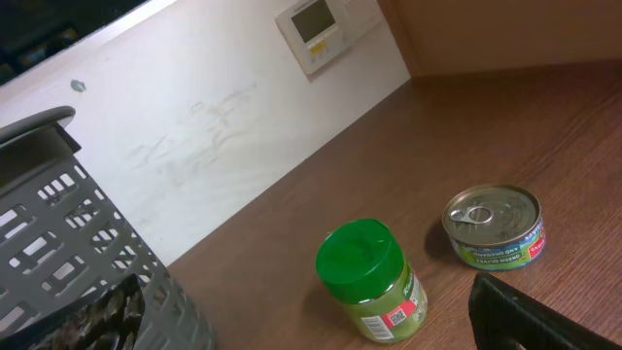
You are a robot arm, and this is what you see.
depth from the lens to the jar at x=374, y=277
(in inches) The jar at x=374, y=277 sits about 8.8 inches away.
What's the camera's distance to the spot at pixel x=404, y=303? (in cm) Maybe 23.8 centimeters.
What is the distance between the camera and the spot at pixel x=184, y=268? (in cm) Depth: 56.3 centimeters.
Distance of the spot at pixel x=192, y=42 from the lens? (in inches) It's 21.0 inches away.
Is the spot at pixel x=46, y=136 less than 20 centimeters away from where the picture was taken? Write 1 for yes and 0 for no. 0
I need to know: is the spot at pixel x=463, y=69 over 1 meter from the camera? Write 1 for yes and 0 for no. 0
